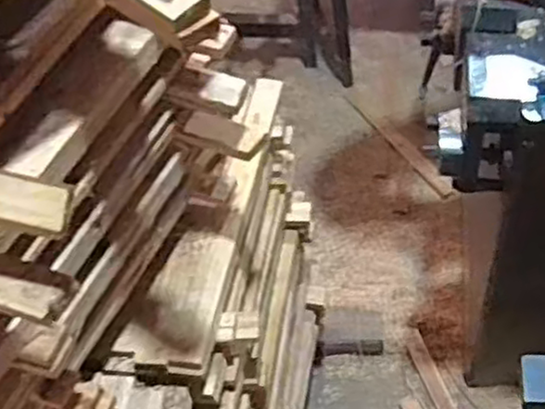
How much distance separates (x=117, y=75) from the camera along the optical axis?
2.436ft

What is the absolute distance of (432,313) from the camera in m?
1.61

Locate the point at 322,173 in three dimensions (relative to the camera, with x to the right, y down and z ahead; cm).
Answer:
(14.1, -7.9, 197.0)

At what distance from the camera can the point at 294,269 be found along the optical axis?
127.0 cm

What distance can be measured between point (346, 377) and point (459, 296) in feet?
1.08

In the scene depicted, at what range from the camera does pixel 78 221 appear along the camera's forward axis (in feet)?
2.36

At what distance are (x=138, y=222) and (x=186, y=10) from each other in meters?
0.33

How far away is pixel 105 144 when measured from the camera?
73.4cm

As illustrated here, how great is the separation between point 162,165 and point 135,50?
0.14m

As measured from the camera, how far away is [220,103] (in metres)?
0.81

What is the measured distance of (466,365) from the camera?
1514 millimetres

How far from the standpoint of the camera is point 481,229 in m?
1.68

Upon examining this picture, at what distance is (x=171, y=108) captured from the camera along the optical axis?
2.722ft

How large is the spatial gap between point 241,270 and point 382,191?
978 mm

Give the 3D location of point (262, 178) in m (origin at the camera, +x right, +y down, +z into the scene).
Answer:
(-0.010, -0.035, 1.092)

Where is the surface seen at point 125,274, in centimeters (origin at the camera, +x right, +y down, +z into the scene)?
(-15.9, 8.1, 83.3)
